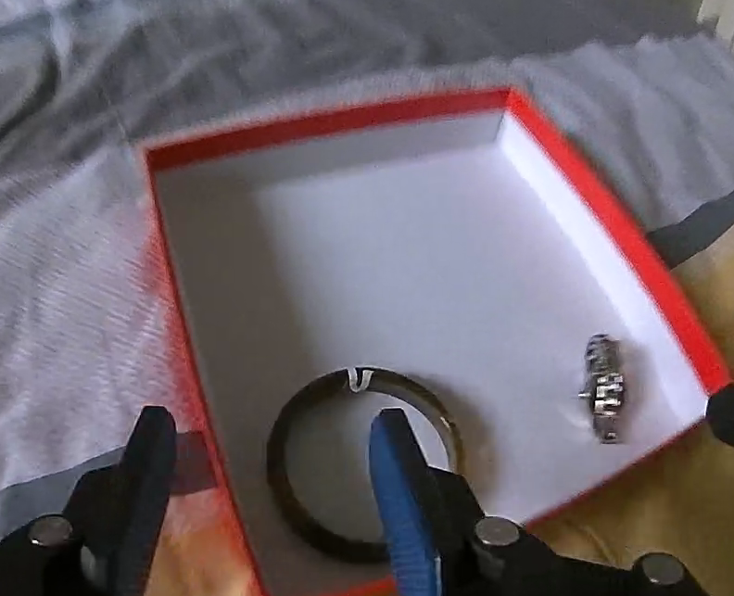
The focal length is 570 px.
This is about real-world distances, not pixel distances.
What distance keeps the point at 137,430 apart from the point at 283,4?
427mm

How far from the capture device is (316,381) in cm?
22.0

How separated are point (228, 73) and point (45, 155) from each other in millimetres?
133

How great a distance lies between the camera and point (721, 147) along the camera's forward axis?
0.371m

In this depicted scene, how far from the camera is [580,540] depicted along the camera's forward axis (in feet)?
0.645

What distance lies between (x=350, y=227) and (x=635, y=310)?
14.8cm

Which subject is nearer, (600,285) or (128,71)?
(600,285)

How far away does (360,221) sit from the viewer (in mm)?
283

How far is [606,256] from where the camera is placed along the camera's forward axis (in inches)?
10.63

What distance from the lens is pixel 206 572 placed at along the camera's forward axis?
0.174 meters

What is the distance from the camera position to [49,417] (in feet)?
0.643

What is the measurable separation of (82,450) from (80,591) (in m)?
0.144

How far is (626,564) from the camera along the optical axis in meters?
0.190

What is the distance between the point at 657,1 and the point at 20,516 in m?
0.765

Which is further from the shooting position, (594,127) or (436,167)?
(594,127)

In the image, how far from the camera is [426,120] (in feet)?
1.005

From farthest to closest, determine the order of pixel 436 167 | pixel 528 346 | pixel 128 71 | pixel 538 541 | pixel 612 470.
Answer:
pixel 128 71, pixel 436 167, pixel 528 346, pixel 612 470, pixel 538 541

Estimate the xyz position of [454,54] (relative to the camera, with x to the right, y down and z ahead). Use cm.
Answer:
(7.0, -17.8, 39.5)

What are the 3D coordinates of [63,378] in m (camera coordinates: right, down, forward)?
(-0.122, 0.034, 0.208)

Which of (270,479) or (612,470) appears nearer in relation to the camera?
(270,479)

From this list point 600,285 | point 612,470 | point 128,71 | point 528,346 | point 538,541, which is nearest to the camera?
point 538,541

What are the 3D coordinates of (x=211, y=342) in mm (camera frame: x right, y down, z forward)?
(-64, 19, 231)

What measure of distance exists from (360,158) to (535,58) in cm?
20.9
